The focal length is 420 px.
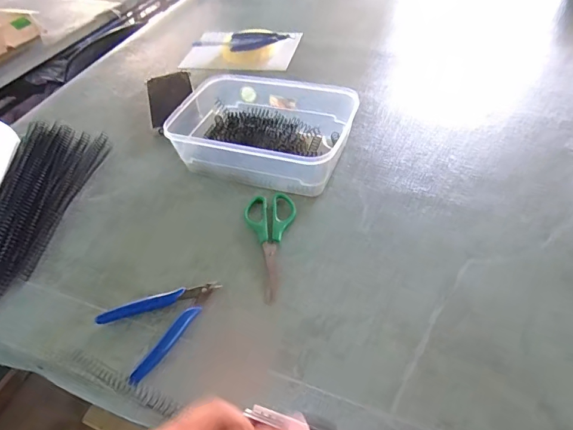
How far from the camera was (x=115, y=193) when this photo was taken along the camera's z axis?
581 millimetres

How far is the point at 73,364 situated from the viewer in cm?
40.2

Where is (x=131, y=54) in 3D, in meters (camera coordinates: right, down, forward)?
(-0.333, -0.345, 0.904)

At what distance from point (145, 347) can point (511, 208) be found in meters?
0.426

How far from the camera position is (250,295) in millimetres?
437

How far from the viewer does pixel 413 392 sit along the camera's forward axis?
14.10 inches

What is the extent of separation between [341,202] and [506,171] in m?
0.214

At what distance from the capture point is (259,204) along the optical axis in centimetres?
52.9

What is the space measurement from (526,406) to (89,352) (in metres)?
0.392

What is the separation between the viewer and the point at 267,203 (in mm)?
530

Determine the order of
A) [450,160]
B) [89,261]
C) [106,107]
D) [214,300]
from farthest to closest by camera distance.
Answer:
[106,107], [450,160], [89,261], [214,300]

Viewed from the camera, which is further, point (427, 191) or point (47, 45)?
point (47, 45)

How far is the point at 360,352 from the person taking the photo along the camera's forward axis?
15.28 inches

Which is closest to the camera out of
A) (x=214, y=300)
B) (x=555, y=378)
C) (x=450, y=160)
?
(x=555, y=378)

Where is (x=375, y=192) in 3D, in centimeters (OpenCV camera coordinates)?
(11.1, -2.8, 52.9)

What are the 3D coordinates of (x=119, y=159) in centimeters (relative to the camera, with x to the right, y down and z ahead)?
(-25.4, -8.4, 63.8)

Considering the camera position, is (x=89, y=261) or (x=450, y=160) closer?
(x=89, y=261)

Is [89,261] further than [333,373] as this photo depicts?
Yes

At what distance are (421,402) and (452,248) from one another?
17.1 cm

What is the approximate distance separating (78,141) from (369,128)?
45.2 cm

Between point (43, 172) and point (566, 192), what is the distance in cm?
68.7

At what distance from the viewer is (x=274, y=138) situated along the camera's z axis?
61.4cm

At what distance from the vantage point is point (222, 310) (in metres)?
0.427
